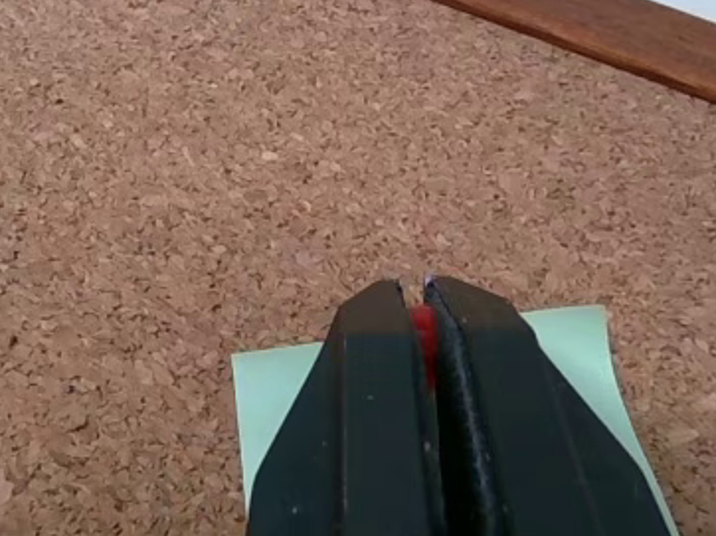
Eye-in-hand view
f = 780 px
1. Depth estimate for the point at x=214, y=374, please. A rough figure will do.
Maybe 0.10 meters.
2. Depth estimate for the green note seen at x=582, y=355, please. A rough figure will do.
Maybe 0.11 meters.
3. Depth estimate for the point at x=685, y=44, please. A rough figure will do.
Maybe 0.14 meters.
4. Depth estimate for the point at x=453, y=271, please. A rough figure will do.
Maybe 0.11 meters.
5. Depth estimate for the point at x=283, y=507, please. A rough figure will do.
Maybe 0.06 meters.
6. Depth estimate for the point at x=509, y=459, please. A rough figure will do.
Maybe 0.07 meters.
